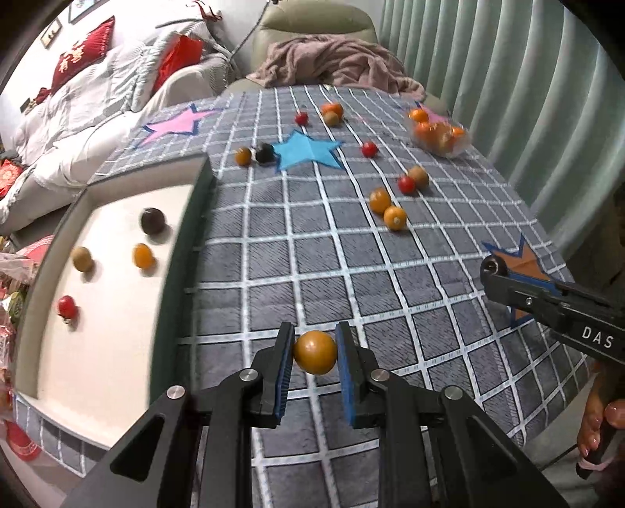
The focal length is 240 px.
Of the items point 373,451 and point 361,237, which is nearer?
point 373,451

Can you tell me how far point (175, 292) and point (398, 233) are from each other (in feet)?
0.651

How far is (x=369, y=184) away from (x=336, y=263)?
0.124 m

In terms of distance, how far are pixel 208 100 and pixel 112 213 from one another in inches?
17.96

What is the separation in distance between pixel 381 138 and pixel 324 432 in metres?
0.396

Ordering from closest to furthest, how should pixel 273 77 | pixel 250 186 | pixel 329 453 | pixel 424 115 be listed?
pixel 329 453
pixel 250 186
pixel 424 115
pixel 273 77

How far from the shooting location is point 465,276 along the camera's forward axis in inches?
7.60

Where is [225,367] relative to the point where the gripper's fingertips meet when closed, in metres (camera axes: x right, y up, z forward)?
(-0.059, -0.031, 0.011)

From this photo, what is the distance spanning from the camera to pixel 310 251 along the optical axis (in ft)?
0.656

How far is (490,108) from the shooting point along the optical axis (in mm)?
556

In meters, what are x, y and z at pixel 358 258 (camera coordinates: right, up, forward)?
(0.036, 0.007, 0.198)

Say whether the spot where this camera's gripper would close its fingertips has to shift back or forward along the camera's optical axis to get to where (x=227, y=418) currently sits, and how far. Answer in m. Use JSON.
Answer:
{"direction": "back", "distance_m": 0.074}

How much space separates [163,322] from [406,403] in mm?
143

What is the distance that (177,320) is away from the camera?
15.5 centimetres

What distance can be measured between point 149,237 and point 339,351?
0.211 metres

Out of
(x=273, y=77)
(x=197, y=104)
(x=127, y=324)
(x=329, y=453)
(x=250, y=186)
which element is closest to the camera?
(x=329, y=453)

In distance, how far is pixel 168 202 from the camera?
0.228 metres

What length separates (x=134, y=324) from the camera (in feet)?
0.482

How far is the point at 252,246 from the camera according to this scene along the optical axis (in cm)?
19.9

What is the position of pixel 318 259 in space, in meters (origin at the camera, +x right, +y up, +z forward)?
(0.002, 0.006, 0.196)

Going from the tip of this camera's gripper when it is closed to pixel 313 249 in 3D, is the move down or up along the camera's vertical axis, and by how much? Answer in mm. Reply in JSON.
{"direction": "up", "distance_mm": 49}

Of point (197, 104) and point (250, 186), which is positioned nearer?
point (250, 186)

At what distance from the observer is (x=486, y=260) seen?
0.493 feet

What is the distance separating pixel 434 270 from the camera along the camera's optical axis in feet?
0.642

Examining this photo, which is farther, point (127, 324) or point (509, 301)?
point (127, 324)

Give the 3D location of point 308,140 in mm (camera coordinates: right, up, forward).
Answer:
(-11, 185, 319)

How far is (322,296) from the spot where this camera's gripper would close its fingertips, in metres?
0.048
